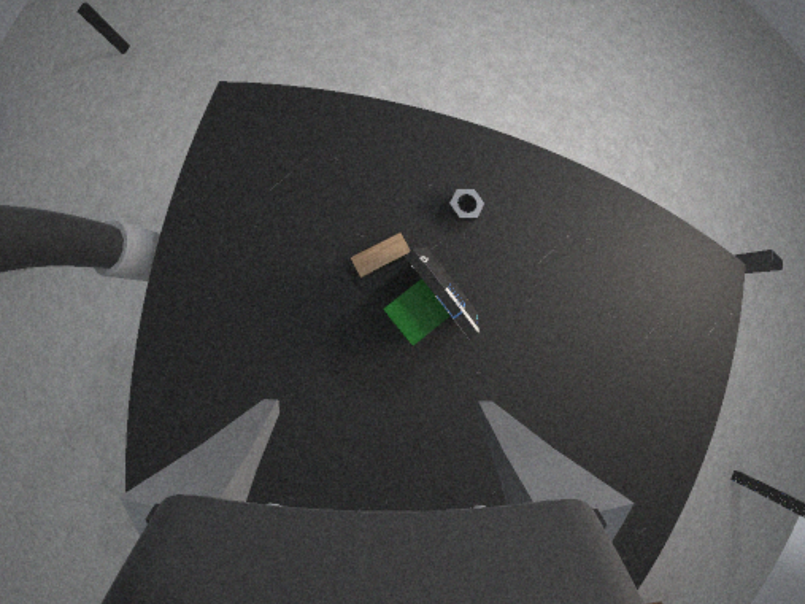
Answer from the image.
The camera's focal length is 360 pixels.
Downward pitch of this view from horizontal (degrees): 86
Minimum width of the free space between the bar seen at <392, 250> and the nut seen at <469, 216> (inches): 2.8
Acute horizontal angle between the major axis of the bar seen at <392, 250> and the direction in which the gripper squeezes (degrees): 27
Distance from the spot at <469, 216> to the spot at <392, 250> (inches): 4.1
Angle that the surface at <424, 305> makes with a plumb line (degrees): 90
